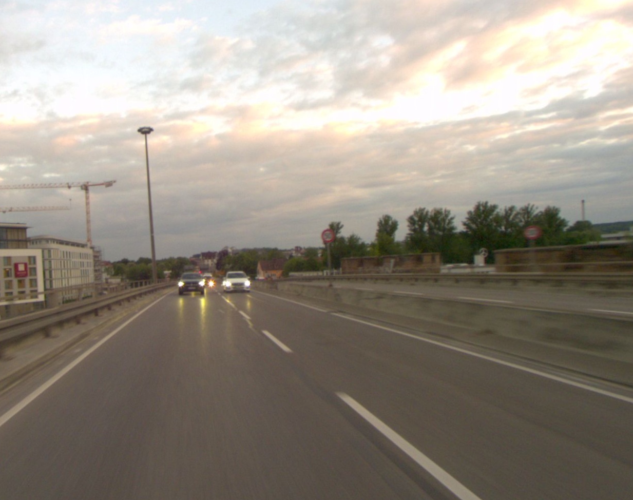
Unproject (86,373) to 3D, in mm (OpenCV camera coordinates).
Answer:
(-3760, 2026, 6924)

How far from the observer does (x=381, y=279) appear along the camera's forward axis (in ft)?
136

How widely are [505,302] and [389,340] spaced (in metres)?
9.51

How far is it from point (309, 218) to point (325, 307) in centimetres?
457

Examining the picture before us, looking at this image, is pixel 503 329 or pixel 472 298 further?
pixel 472 298

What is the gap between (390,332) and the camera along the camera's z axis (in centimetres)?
1242

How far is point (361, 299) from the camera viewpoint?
17.3m

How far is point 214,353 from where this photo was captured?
8.91m

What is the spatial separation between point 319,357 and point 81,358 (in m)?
4.53

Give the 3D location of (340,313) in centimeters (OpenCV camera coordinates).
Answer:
(61, 225, 1719)

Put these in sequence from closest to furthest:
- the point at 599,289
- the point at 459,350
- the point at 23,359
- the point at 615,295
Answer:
the point at 23,359 → the point at 459,350 → the point at 615,295 → the point at 599,289

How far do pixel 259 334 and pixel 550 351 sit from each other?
5.81 metres

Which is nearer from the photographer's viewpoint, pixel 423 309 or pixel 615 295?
pixel 423 309

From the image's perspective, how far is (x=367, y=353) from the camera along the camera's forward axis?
30.7 feet

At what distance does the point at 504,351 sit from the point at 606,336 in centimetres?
163

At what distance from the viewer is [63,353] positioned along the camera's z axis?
26.0ft

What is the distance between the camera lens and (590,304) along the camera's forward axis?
18.0 metres

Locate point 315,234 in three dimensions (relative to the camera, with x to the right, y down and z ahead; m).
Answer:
(-0.28, -0.67, 21.80)

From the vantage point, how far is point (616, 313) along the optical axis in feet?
48.4

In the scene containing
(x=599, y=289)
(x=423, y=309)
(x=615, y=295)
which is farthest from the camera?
(x=599, y=289)

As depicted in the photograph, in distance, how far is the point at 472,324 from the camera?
1102 centimetres

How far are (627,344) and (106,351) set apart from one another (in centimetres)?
838

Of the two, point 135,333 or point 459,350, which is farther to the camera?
point 135,333
